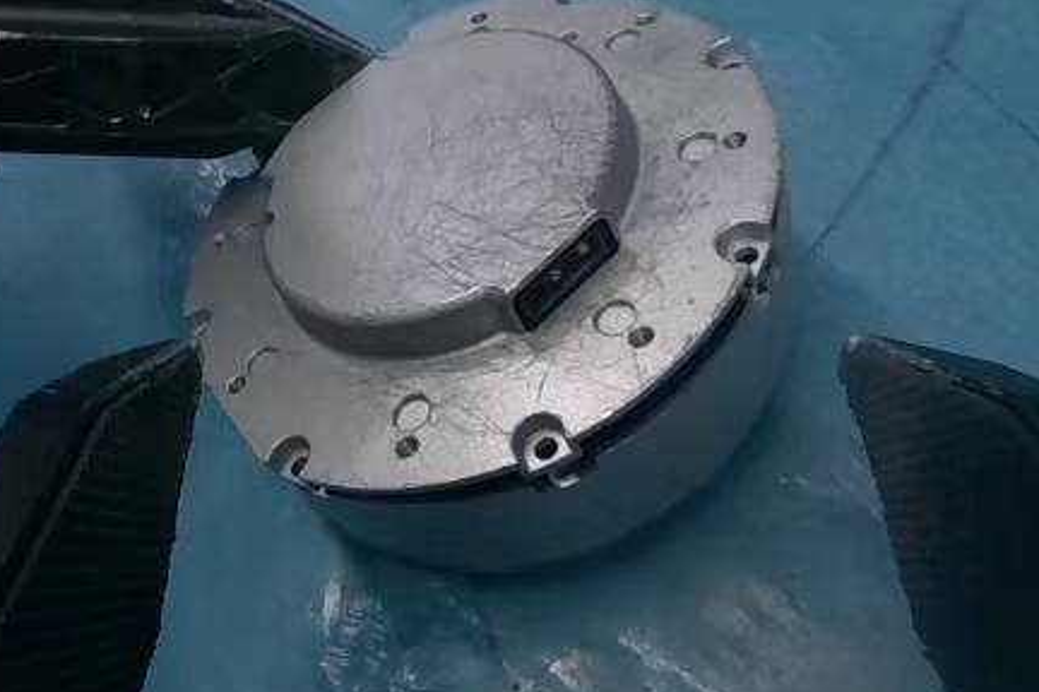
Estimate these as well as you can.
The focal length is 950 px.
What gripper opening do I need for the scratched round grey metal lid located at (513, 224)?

About 8.7cm.

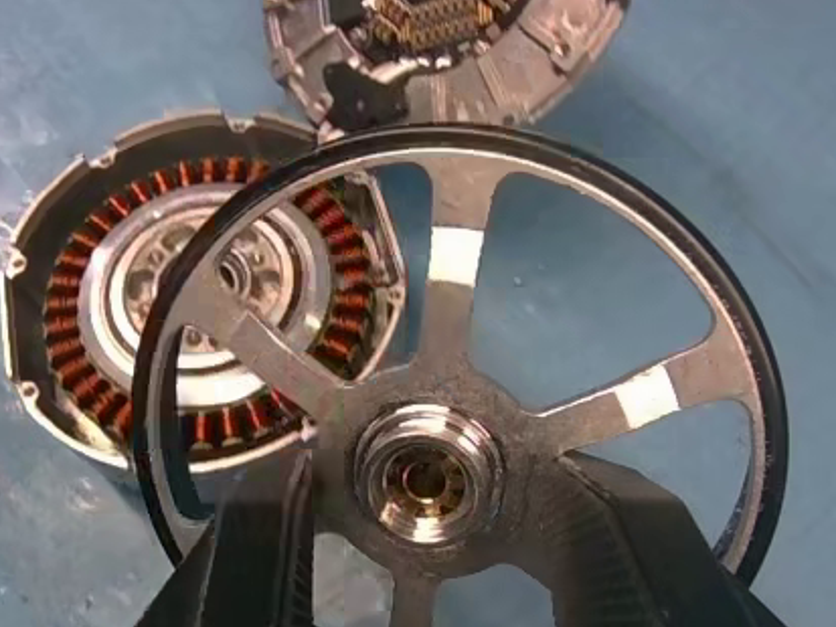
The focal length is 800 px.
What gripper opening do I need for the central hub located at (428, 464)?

About 1.8cm.

